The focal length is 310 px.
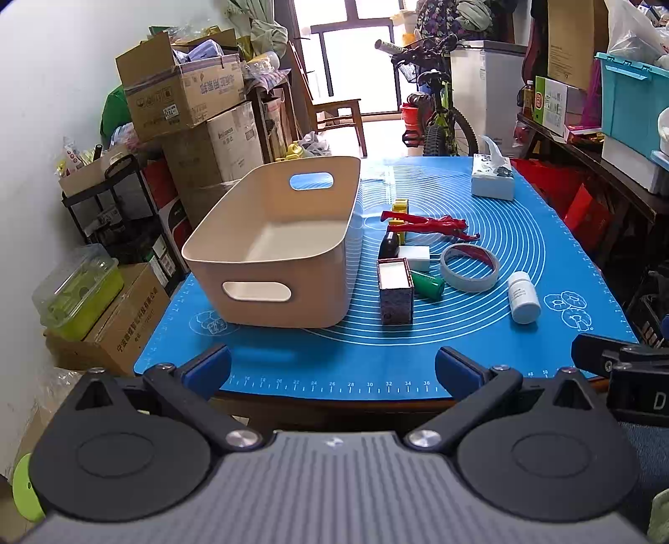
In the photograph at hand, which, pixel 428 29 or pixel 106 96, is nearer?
pixel 106 96

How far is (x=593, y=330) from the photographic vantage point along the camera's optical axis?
29.0 cm

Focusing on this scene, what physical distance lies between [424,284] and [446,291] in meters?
0.036

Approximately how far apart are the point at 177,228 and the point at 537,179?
4.972 feet

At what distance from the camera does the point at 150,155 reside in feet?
3.456

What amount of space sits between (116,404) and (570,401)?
0.428 ft

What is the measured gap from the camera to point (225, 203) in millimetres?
440

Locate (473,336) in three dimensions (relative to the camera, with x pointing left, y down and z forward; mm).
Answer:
(-160, 73, 329)

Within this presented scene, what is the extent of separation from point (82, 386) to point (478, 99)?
1873 millimetres

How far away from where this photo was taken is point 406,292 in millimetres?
331

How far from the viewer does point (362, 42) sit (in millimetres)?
2533

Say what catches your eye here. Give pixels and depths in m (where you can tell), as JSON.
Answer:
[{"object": "empty beige bin", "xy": [276, 247], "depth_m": 0.519}, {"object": "white block", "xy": [414, 256]}, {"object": "tissue box", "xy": [492, 180], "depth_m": 0.543}, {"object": "tape roll", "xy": [469, 267], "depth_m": 0.420}, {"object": "white bottle", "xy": [524, 296], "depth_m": 0.315}, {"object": "blue mat", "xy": [523, 234], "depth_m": 0.462}]

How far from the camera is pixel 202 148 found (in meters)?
1.007

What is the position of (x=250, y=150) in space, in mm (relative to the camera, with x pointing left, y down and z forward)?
(364, -536, 1253)

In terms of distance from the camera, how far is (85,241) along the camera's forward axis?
0.985 meters

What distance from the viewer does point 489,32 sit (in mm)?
1489

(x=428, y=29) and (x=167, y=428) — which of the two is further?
(x=428, y=29)

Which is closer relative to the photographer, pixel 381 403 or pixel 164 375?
pixel 164 375
